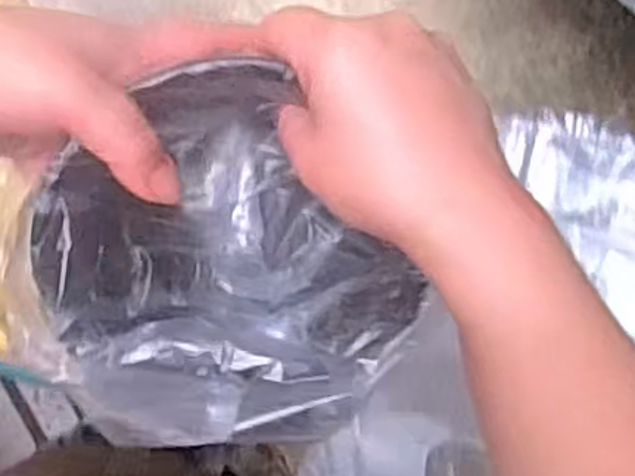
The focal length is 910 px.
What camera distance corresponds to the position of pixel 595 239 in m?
0.551

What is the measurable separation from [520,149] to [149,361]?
0.933ft

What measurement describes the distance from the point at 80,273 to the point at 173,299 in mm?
41

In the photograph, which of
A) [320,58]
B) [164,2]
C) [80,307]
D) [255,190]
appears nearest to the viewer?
[320,58]

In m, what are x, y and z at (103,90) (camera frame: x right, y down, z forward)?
(-0.078, -0.054, 0.337)

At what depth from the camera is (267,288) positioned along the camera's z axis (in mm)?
407

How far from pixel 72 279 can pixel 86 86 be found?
0.076m

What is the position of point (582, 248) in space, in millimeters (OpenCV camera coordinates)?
(161, 6, 549)

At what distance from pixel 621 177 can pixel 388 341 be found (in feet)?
0.875

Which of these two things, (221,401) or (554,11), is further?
(554,11)

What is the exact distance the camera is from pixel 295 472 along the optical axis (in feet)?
1.743

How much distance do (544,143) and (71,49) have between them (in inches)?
11.98

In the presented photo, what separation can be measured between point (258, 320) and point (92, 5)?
0.753 ft

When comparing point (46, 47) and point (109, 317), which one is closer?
point (46, 47)

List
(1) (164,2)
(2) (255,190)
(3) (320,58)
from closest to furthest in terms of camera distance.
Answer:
1. (3) (320,58)
2. (2) (255,190)
3. (1) (164,2)

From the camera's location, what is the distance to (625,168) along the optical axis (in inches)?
21.67

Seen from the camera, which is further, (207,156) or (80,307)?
(207,156)

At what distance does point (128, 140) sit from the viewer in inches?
13.24

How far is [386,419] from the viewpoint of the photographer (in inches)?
21.26

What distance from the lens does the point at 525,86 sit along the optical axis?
21.31 inches

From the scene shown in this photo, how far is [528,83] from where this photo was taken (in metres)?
0.542

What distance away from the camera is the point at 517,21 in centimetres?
54.4

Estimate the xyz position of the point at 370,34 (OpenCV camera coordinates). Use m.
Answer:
(0.018, -0.071, 0.316)
